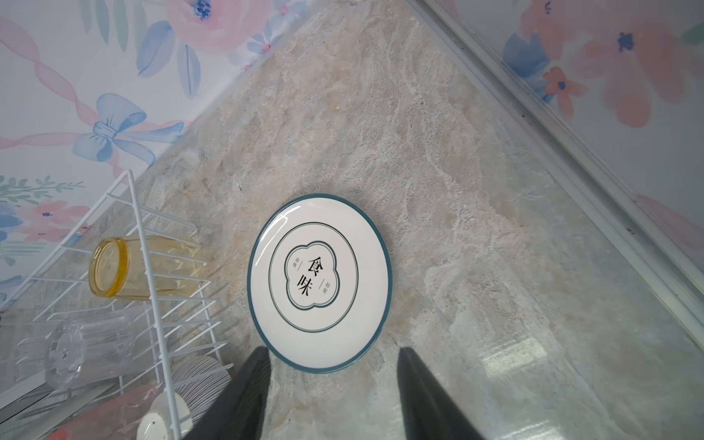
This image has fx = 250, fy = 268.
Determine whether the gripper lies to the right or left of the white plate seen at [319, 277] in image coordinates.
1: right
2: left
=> 1
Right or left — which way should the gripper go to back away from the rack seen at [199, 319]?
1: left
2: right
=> 2
